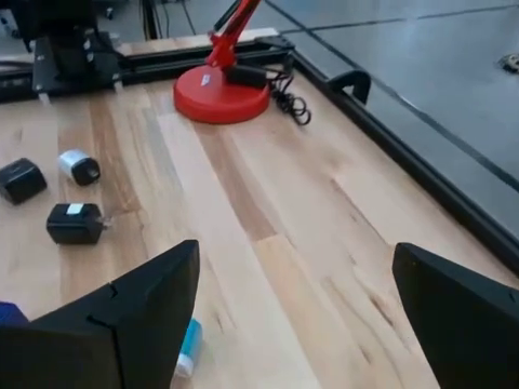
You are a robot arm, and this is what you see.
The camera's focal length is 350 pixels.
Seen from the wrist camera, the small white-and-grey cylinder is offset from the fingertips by 0.22 m left.
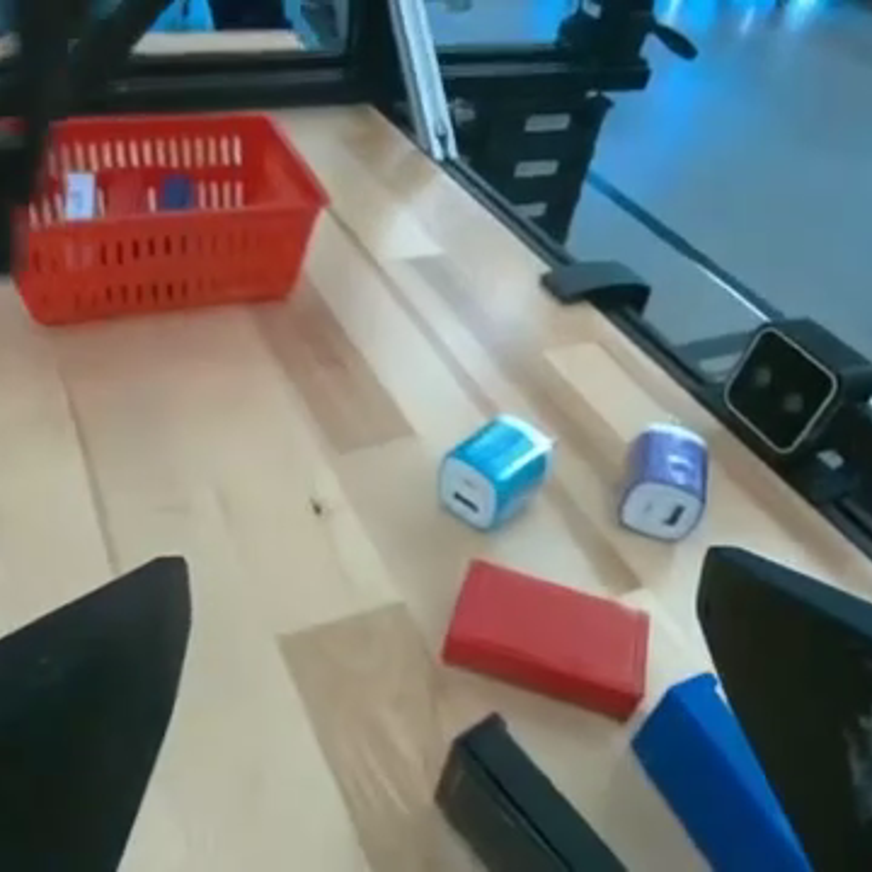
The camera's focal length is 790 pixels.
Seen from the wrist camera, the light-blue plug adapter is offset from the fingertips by 0.03 m right.
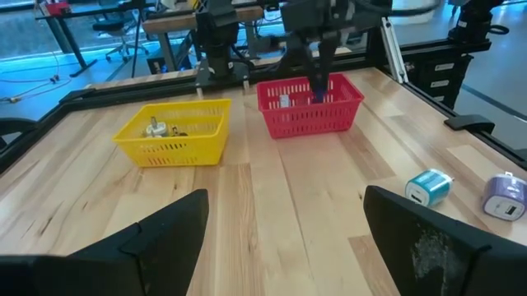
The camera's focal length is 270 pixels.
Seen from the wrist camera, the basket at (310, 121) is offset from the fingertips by 0.06 m right.
